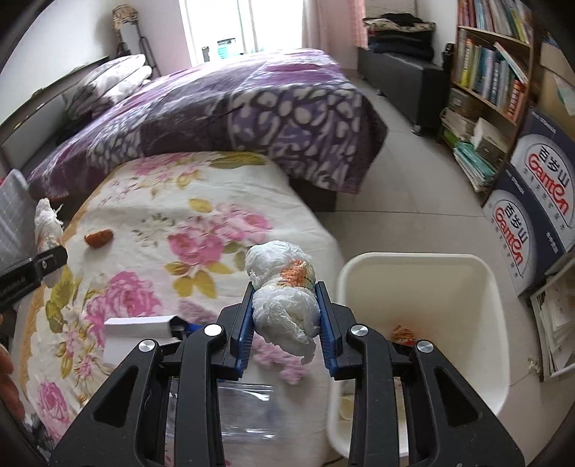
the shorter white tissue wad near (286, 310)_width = 0.028 m
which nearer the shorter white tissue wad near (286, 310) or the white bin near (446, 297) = the shorter white tissue wad
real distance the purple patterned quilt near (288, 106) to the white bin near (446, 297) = 0.447 m
